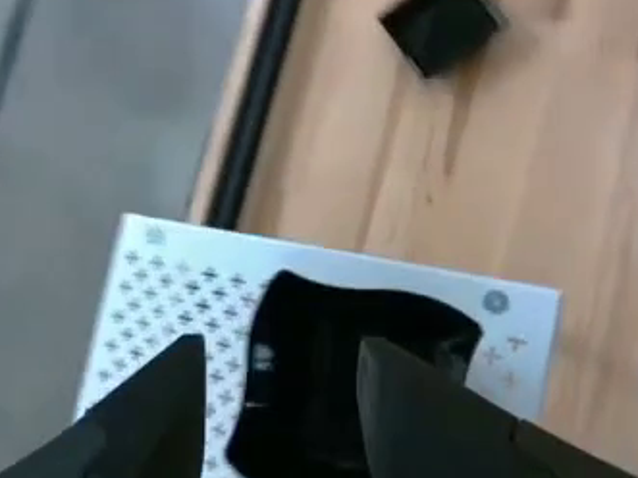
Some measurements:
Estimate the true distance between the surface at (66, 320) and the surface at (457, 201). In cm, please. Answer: 135.7 cm.
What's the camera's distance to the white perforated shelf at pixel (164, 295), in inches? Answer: 12.5 in.
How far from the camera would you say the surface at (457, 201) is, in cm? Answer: 42.0 cm.
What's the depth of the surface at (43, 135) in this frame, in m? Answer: 1.677 m.
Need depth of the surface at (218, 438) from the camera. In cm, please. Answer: 29.4 cm.
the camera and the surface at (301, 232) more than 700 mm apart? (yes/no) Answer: No.
